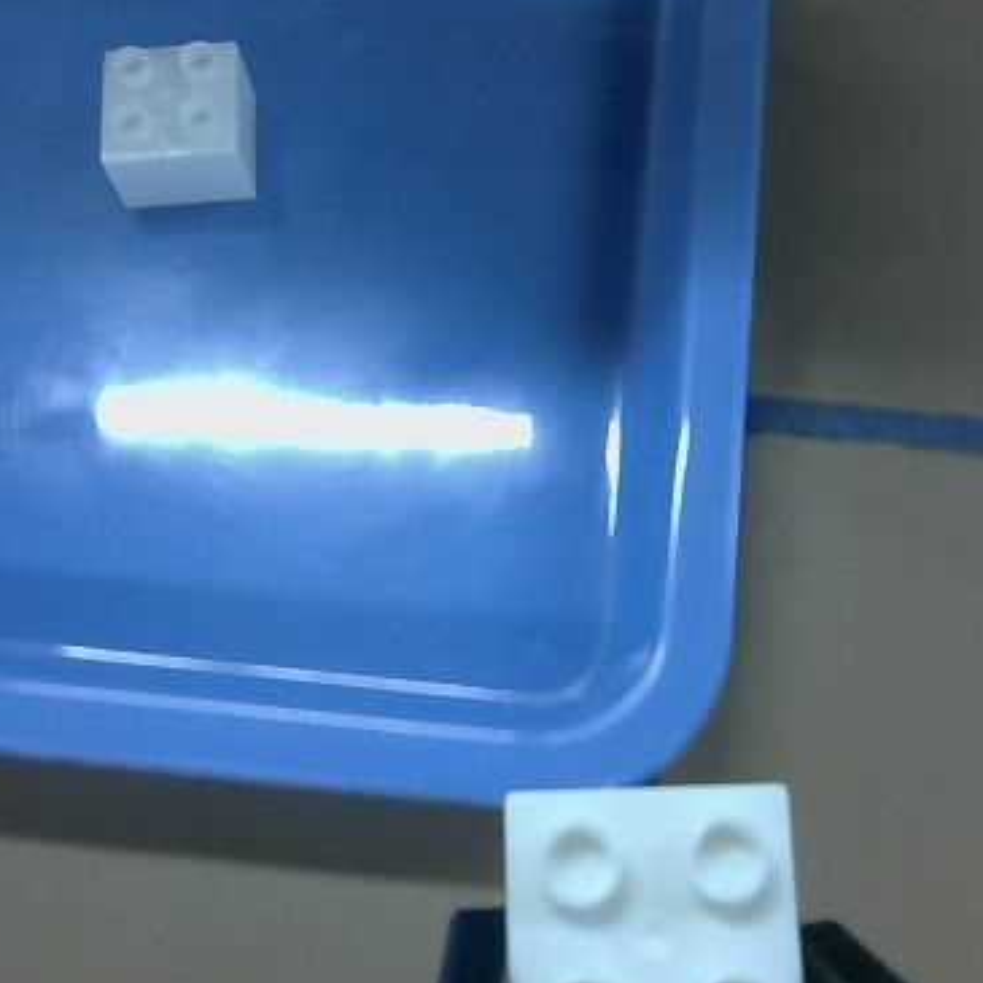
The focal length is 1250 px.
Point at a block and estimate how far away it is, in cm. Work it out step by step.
Location: (650, 898)
Endpoints: (507, 947), (797, 936)
Size in the image = sqrt((797 - 507)^2 + (947 - 936)^2) = 290 px
Actual size: about 3.1 cm
Distance from the camera = focal length * actual size / size in the image = 1250 * 3.1 / 290 = 13.4 cm
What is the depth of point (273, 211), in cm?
30.6
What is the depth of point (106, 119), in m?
0.290
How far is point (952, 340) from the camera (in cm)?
29.6
